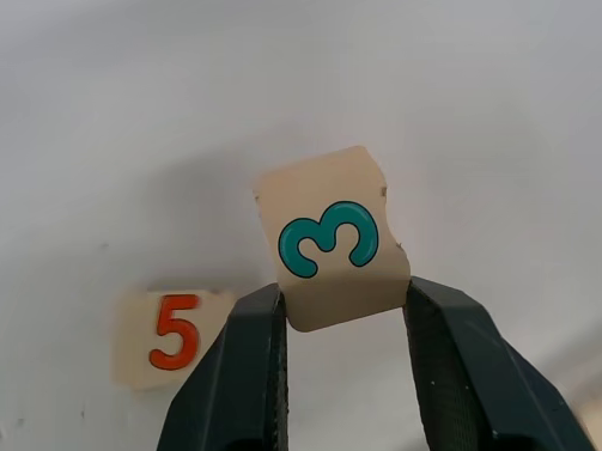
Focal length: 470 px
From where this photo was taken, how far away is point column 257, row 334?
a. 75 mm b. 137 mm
a
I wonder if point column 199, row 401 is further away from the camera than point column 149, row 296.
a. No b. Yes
a
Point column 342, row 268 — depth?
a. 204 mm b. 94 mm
b
